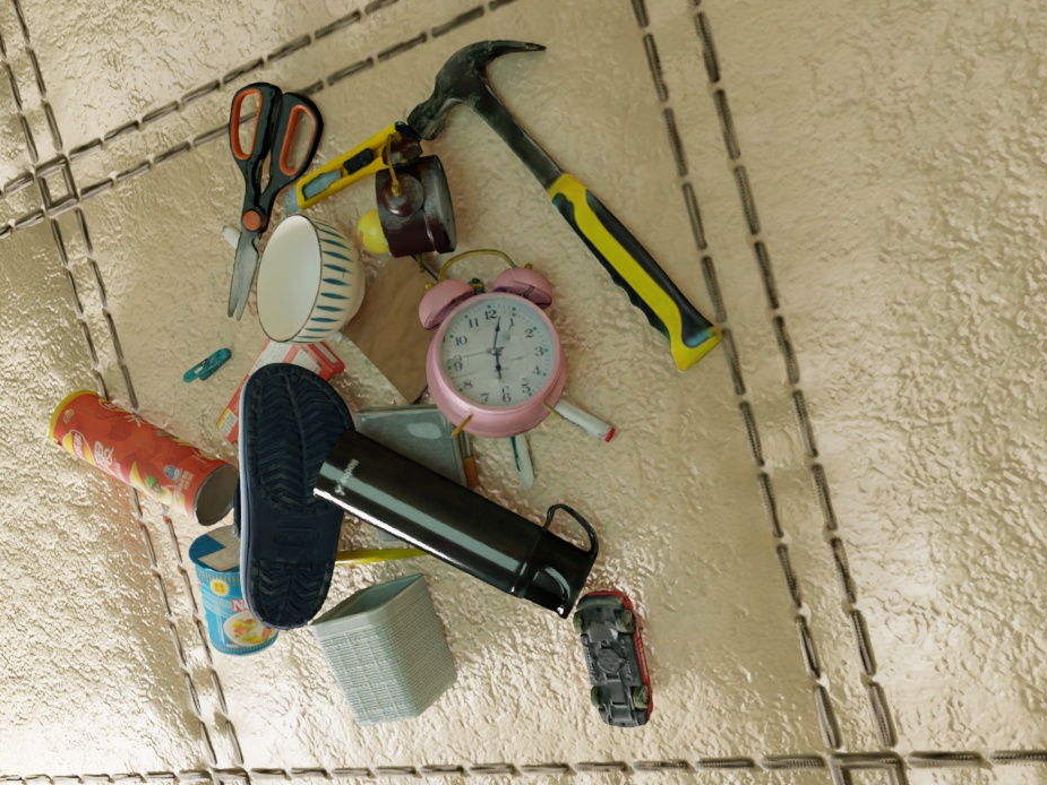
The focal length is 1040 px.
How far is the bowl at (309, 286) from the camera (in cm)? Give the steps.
Opposite edges: (304, 215), (304, 343)
True size across the line of sight ≈ 11.6 cm
Size in pixels = 343 − 215 = 128 px
Depth = focal length × true size / size in pixels = 1040 × 11.6 / 128 = 94.2 cm
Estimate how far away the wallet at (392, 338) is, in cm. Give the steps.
Opposite edges: (407, 257), (407, 402)
True size across the line of sight ≈ 13.1 cm
Size in pixels = 402 − 257 = 145 px
Depth = focal length × true size / size in pixels = 1040 × 13.1 / 145 = 94.0 cm
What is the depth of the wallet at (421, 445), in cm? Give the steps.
Opposite edges: (355, 421), (470, 481)
True size across the line of sight ≈ 11.9 cm
Size in pixels = √((470 − 355)² + (481 − 421)²) = 130 px
Depth = focal length × true size / size in pixels = 1040 × 11.9 / 130 = 95.2 cm
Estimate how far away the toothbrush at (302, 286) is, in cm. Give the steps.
Opposite edges: (300, 214), (300, 343)
True size across the line of sight ≈ 12.4 cm
Size in pixels = 343 − 214 = 129 px
Depth = focal length × true size / size in pixels = 1040 × 12.4 / 129 = 100.0 cm
